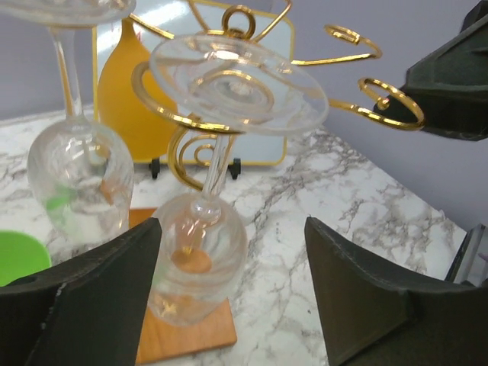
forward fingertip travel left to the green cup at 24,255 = 29 millimeters
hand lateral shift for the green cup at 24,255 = Left 172 millimeters
